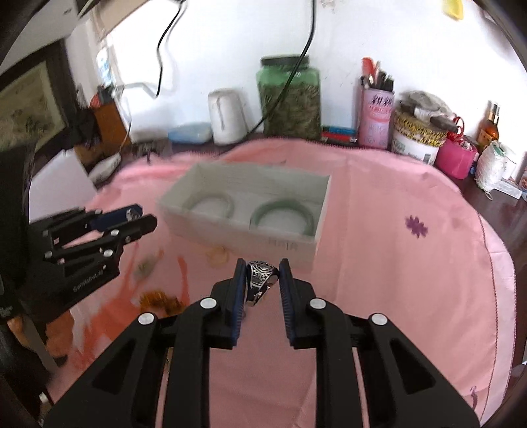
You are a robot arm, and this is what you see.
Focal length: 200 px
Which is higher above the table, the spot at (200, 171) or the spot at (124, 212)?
The spot at (124, 212).
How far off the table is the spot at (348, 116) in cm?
3.6 centimeters.
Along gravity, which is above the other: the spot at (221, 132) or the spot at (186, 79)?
The spot at (186, 79).
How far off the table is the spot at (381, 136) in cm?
2.8 centimeters.
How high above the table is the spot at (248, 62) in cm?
15.6 centimeters.
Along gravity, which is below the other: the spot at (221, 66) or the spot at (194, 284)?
The spot at (194, 284).
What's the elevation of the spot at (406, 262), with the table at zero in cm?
0.0 centimeters.
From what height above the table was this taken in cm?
17.4 centimeters.
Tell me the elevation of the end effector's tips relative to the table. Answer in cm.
5.6 centimeters.
